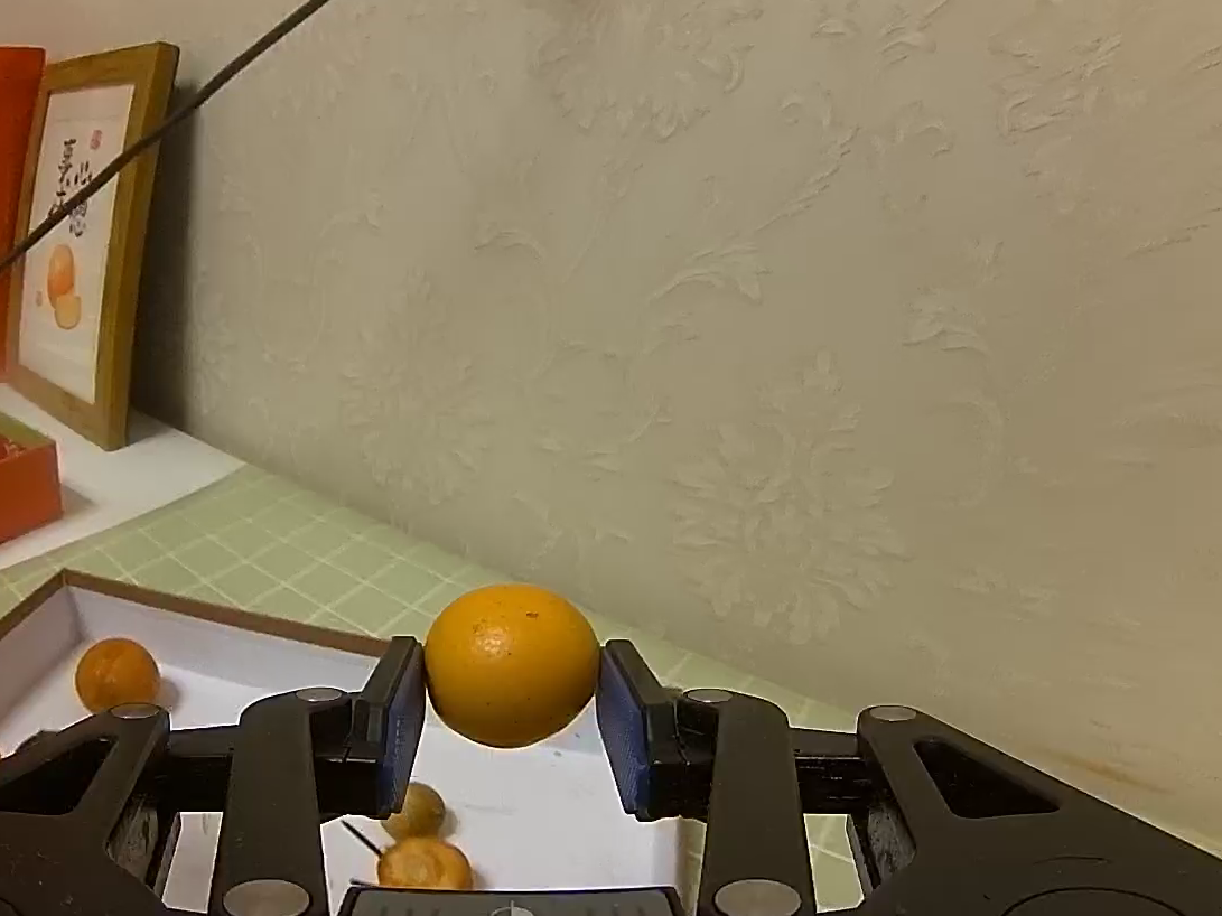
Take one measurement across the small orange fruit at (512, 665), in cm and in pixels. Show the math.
Real size ≈ 2.8 cm
Opposite edges: (512, 585), (512, 746)
Size in the image = 746 - 585 = 161 px
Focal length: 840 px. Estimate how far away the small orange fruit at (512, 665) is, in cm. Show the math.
Distance = focal length × real size / size in the image = 840 × 2.8 / 161 = 14.6 cm
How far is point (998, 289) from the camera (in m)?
0.35
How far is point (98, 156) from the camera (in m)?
0.65
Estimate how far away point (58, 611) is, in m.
0.40
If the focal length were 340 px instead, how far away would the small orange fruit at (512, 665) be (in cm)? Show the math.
Distance = focal length × real size / size in the image = 340 × 2.8 / 161 = 5.9 cm
